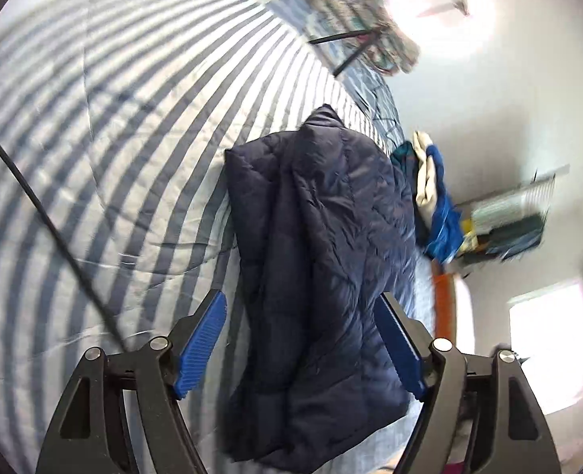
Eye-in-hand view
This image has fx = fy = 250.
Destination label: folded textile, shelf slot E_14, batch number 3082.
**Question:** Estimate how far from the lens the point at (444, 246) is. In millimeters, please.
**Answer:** ~592mm

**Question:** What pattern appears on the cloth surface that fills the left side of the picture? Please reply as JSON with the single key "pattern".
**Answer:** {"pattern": "stripes"}

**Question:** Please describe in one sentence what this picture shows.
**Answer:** A dark navy piece of folded fabric lies on a grey-and-white striped cloth surface, with two black gripper fingers bearing blue pads in the foreground and other fabric items in the background.

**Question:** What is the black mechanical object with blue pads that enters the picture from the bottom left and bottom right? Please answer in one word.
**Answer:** Gripper

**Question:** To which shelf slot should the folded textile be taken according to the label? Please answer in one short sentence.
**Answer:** The folded textile should be taken to shelf slot E_14.

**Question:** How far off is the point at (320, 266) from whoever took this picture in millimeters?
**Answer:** ~184mm

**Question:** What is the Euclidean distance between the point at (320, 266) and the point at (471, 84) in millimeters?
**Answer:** ~1980mm

